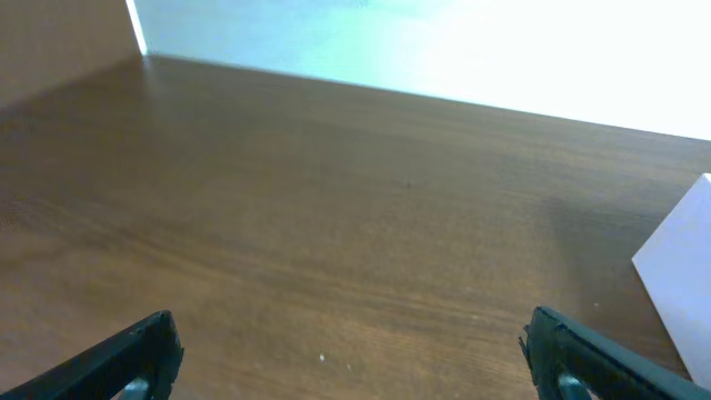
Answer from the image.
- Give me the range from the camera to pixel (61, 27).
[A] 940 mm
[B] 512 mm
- [B]
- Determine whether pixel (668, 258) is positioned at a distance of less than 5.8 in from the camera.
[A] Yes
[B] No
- [B]
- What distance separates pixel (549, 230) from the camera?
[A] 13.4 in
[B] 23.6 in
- [A]
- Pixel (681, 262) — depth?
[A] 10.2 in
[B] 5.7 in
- [A]
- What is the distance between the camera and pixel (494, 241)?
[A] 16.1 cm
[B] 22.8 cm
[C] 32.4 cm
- [C]
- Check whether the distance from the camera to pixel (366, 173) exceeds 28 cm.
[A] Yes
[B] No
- [A]
